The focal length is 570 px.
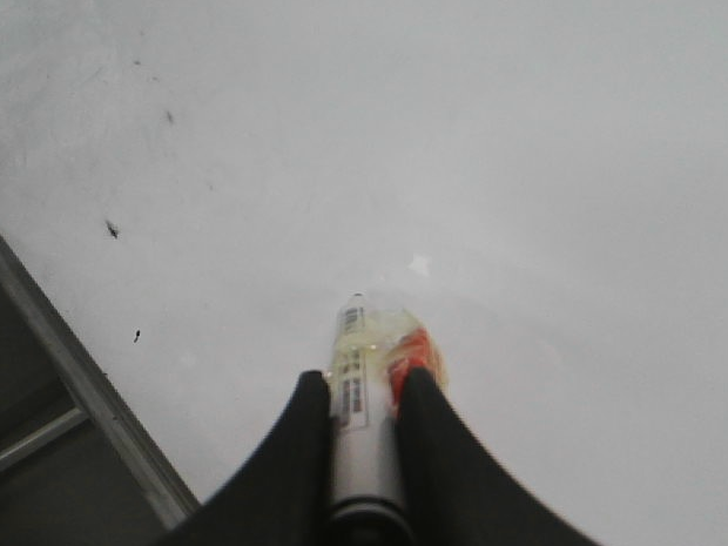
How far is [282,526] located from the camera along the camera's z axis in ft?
0.215

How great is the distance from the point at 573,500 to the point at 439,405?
0.108 m

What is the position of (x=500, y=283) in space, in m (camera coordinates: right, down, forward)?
(0.047, 0.004, 0.197)

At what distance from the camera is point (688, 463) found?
0.163 m

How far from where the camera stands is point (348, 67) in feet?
0.805

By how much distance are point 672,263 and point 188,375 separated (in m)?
0.208

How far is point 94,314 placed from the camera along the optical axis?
0.319 meters

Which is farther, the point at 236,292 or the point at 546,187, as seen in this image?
the point at 236,292

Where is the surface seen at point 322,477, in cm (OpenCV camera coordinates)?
(-0.6, 3.0, 8.5)

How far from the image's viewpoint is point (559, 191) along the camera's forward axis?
19.0 centimetres

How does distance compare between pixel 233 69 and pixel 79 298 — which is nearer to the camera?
pixel 233 69

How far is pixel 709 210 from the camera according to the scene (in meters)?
0.166

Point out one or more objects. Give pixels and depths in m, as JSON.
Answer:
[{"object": "marker", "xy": [352, 341], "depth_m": 0.126}, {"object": "whiteboard", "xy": [520, 164], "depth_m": 0.198}]

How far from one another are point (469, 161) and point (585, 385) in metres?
0.087

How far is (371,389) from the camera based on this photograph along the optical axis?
10.7 cm

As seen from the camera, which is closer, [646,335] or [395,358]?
[395,358]

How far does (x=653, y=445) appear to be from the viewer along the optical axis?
0.550 feet

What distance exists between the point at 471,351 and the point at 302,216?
9.6 centimetres
